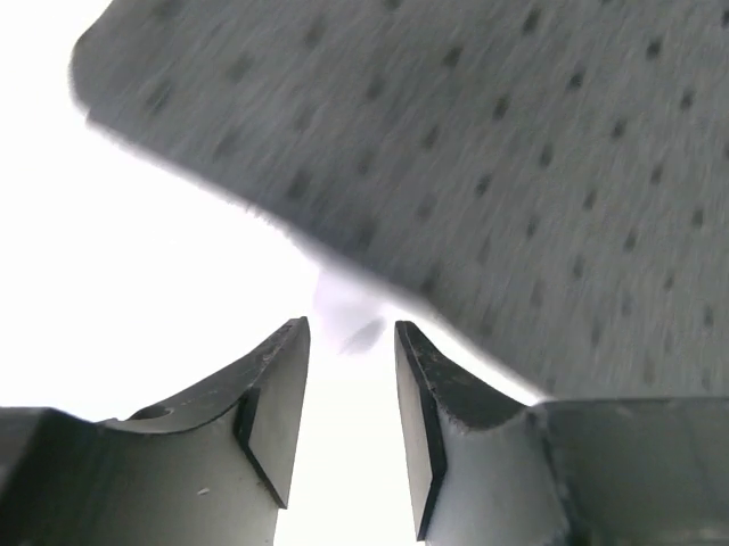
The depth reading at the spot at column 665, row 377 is 0.159 m.
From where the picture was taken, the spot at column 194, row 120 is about 0.131 m away.
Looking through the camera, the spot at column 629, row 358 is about 0.155 m away.
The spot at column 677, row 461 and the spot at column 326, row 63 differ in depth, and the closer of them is the spot at column 677, row 461.
